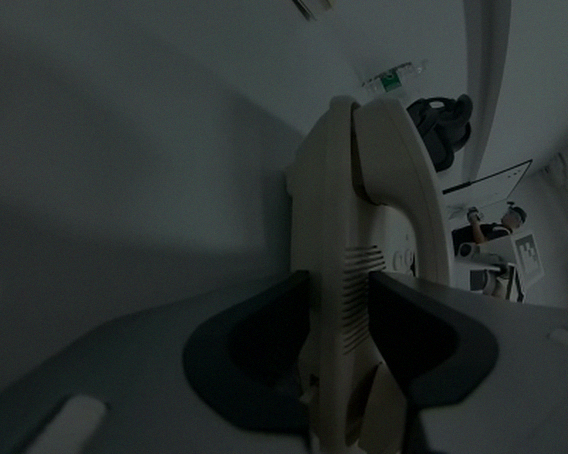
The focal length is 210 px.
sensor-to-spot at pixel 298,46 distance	0.254 m
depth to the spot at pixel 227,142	0.137 m
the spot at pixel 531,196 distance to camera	2.259 m
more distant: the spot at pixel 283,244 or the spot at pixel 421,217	the spot at pixel 283,244
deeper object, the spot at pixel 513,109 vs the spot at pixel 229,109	the spot at pixel 513,109
